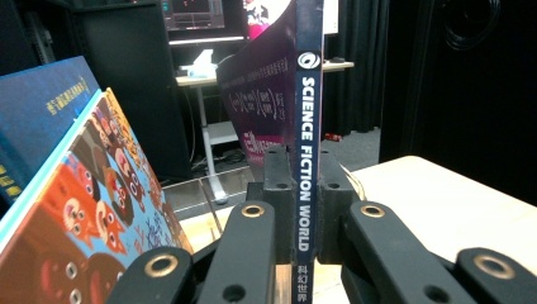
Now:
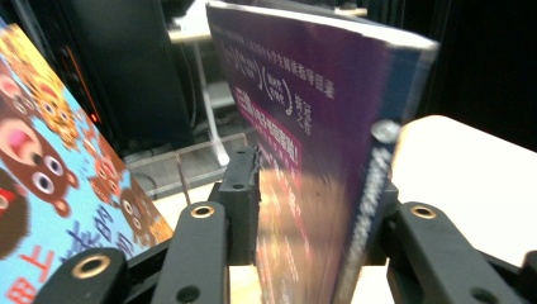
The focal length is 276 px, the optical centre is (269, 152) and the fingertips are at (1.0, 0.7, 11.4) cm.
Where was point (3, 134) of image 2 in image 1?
[117, 157]
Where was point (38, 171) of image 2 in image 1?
[131, 181]
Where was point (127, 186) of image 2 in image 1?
[164, 202]
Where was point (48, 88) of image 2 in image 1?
[125, 128]
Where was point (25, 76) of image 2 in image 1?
[117, 121]
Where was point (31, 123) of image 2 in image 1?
[123, 151]
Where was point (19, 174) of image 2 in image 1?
[126, 181]
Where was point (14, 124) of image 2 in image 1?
[119, 151]
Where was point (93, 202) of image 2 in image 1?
[152, 208]
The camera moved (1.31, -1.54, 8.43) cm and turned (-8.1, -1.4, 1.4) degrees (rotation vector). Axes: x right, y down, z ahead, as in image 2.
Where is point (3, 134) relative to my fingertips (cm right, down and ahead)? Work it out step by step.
In image 1: (117, 157)
Lens distortion: small
With the camera's turn undone = (117, 157) rotated by (8.1, 1.4, -1.4) degrees = (124, 122)
Parallax in x = 124 - 3 = 121 px
Pixels from centre = 124 - 269 = -145 px
Depth = (focal length · move right - pixels from centre · move ahead) / parallax = (276 · 1.31 - (-145) · 8.43) / 121 = (361.56 - (-1222.35)) / 121 = 1583.91 / 121 = 13.1 cm
Right of the camera ≈ -12.8 cm
Down from the camera ≈ -0.9 cm
From the fingertips = (right, down, depth) - fingertips = (-12.8, -0.9, 13.1) - (1.0, 0.7, 11.4) = (-13.8, -1.6, 1.7) cm
Is that point where the fingertips would close? no
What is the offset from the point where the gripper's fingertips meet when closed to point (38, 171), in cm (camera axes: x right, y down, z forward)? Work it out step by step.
In image 1: (131, 181)
Lens distortion: small
With the camera's turn undone = (131, 181) rotated by (8.1, 1.4, -1.4) degrees = (140, 145)
Parallax in x = 140 - 38 = 102 px
Pixels from centre = 140 - 269 = -129 px
Depth = (focal length · move right - pixels from centre · move ahead) / parallax = (276 · 1.31 - (-129) · 8.43) / 102 = (361.56 - (-1087.47)) / 102 = 1449.03 / 102 = 14.2 cm
Right of the camera = (x - centre x) · depth / focal length = (38 - 269) · 14.2 / 276 = -11.9 cm
Down from the camera = (y - centre y) · depth / focal length = (171 - 152) · 14.2 / 276 = 1.0 cm
From the fingertips = (right, down, depth) - fingertips = (-11.9, 1.0, 14.2) - (1.0, 0.7, 11.4) = (-12.9, 0.3, 2.8) cm
Is that point where the fingertips would close? no
